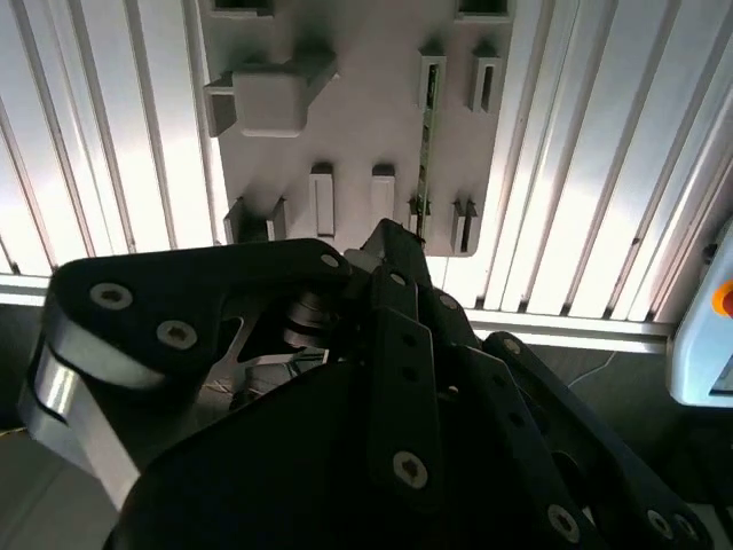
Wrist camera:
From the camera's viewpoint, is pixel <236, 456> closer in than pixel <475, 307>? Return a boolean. True
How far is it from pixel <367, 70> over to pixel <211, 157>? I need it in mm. 140 mm
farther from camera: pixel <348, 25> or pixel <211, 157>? Pixel <211, 157>
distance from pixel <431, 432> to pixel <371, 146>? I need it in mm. 290 mm
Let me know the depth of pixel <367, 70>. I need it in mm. 312 mm
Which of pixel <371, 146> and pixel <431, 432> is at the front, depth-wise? Pixel <431, 432>
